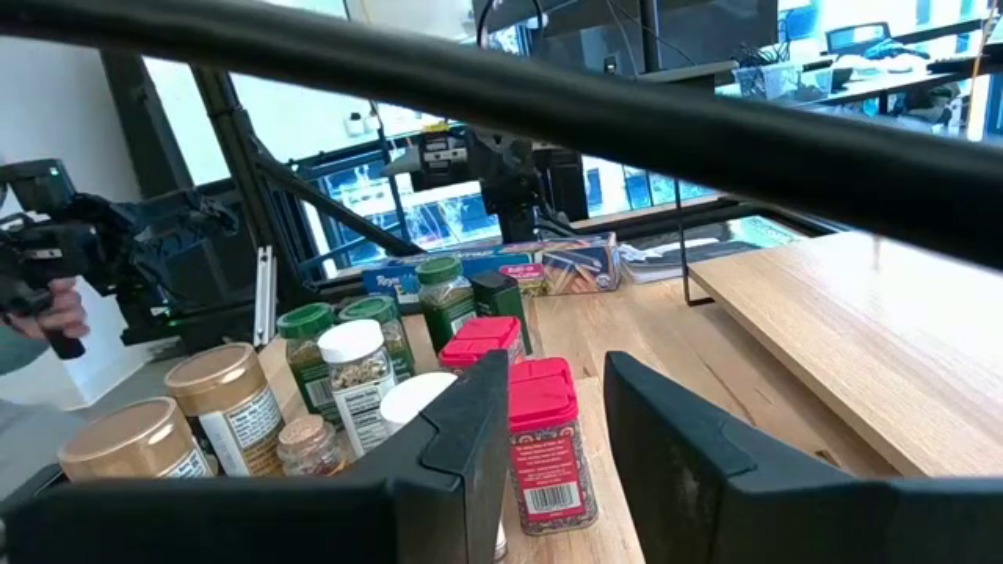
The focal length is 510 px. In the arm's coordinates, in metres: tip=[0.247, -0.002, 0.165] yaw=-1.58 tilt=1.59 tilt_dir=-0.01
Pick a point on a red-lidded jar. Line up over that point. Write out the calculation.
Red-lidded jar: at (547, 447)
Spot straight below the gripper: below the picture
Error right in the picture ≈ -0.012 m
Error up in the picture ≈ 0.133 m
Picture right, in the arm's axes = (cos(yaw), sin(yaw)) = (cos(-1.58), sin(-1.58)) = (-0.009, -1.000)
Picture up, in the arm's axes = (-sin(yaw), cos(yaw)) = (1.000, -0.009)
Move = error right × picture right + error up × picture up = -0.012 × (-0.009, -1.000) + 0.133 × (1.000, -0.009) = (0.133, 0.011) m
Target = tip + move = (0.247, -0.002) + (0.133, 0.011) = (0.380, 0.009) m
Length of the move = √(0.133² + 0.011²) = 0.133 m
Lined up to begin with (within 0.02 m)? 0.133 ≥ 0.02, so no
